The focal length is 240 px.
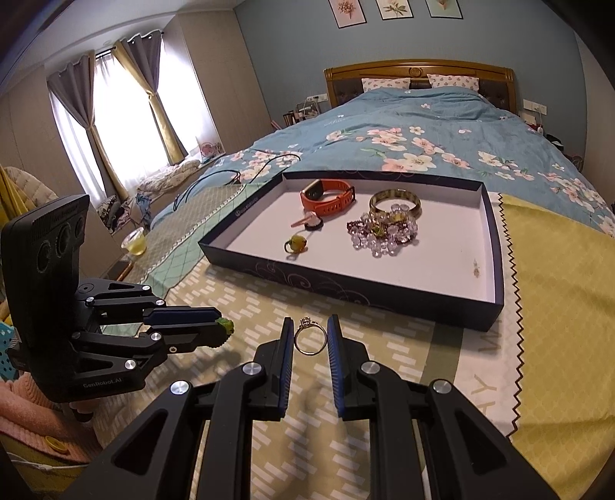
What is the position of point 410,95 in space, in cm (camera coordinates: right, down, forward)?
(76.6, -128.8, 131.9)

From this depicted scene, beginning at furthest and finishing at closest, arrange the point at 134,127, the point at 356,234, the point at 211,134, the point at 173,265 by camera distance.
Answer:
the point at 211,134 > the point at 134,127 > the point at 173,265 > the point at 356,234

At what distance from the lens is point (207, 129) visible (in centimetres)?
209.1

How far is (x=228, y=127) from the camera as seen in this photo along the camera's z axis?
2.150 metres

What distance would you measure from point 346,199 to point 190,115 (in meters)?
2.737

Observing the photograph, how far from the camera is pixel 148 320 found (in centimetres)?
13.9

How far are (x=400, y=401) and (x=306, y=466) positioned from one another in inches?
3.51

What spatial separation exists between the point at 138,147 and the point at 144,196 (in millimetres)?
631

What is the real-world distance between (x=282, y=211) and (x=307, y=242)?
92 mm

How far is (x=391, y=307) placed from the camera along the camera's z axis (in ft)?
0.532

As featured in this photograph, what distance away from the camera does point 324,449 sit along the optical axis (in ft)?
0.352

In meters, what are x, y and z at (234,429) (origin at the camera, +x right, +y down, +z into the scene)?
(-0.021, 0.045, 0.052)

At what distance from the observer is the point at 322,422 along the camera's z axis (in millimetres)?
121

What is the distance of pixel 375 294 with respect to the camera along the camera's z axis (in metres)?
0.160

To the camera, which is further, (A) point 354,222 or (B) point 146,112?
(B) point 146,112

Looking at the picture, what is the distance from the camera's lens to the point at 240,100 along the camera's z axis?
7.007ft

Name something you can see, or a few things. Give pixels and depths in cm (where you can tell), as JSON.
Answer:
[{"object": "yellow cloth", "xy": [557, 269]}, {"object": "small stone", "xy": [309, 338], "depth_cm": 16.9}, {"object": "dark blue tray", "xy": [357, 288], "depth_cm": 16.6}]

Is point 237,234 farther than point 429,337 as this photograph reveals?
Yes
